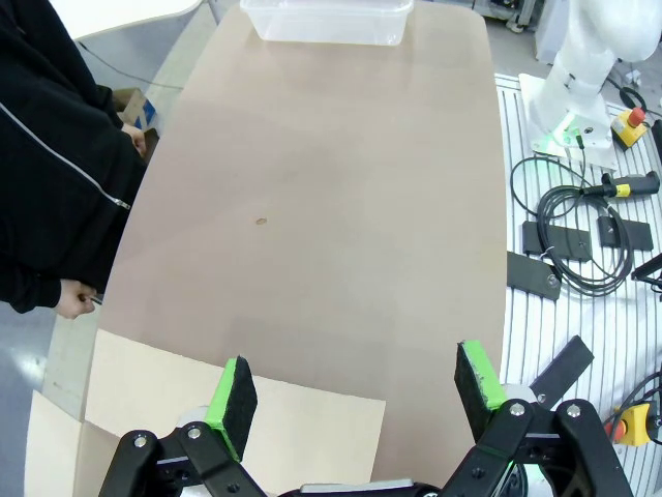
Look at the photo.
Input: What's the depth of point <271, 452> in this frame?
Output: Its depth is about 33.3 cm.
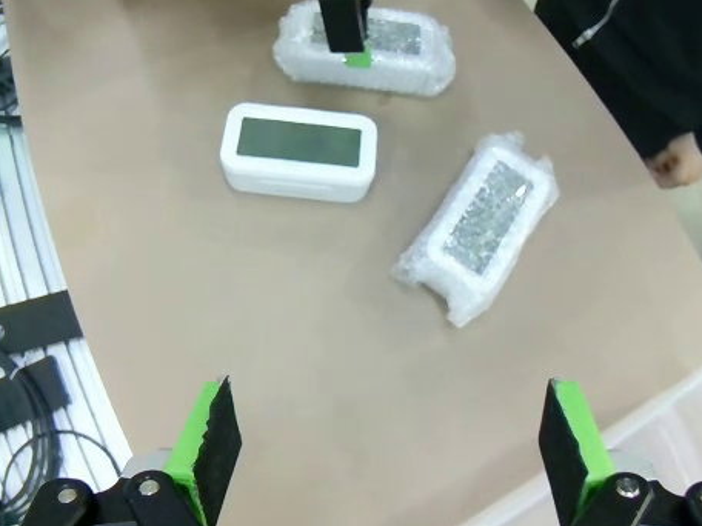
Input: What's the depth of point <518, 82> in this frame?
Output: Its depth is about 58.1 cm.
